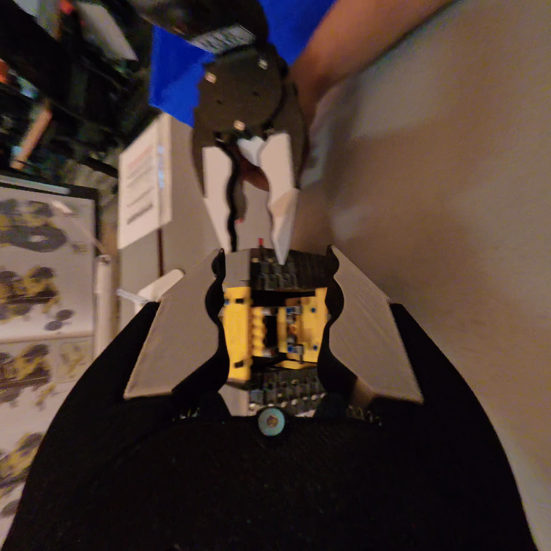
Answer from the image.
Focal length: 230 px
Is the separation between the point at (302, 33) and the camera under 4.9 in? no
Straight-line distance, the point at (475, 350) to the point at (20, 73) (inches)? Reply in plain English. I'd say 83.7 in.
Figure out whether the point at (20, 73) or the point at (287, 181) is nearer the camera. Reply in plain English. It's the point at (287, 181).
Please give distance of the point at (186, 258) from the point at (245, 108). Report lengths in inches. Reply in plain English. approx 12.1 in
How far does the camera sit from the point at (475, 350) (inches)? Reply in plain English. Its depth is about 7.8 in.
